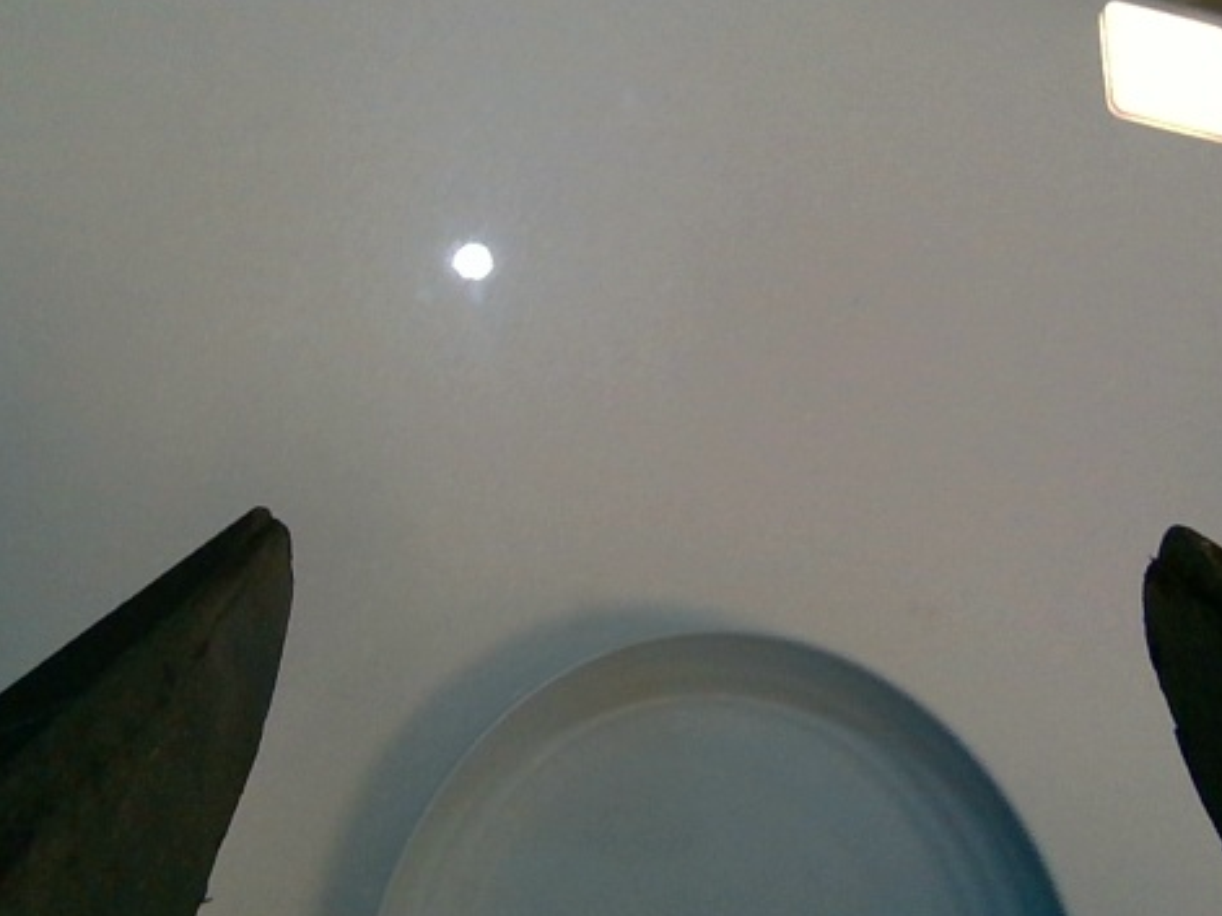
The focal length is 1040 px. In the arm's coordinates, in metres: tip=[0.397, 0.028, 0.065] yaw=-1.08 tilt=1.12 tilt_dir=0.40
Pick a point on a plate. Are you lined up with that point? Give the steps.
Plate: pixel (743, 787)
Where the gripper would land if it went straight down: (484, 856)
Gap right in the picture ≈ 0.077 m
Gap up in the picture ≈ 0.021 m
Picture right, in the arm's axes = (cos(yaw), sin(yaw)) = (cos(-1.08), sin(-1.08)) = (0.471, -0.882)
Picture up, in the arm's axes = (-sin(yaw), cos(yaw)) = (0.882, 0.471)
Move = gap right × picture right + gap up × picture up = 0.077 × (0.471, -0.882) + 0.021 × (0.882, 0.471) = (0.055, -0.058) m
Goal = tip + move = (0.397, 0.028) + (0.055, -0.058) = (0.452, -0.030) m
Distance to move = √(0.055² + (-0.058)²) = 0.080 m
Lined up (within 0.02 m)? 0.080 ≥ 0.02, so no
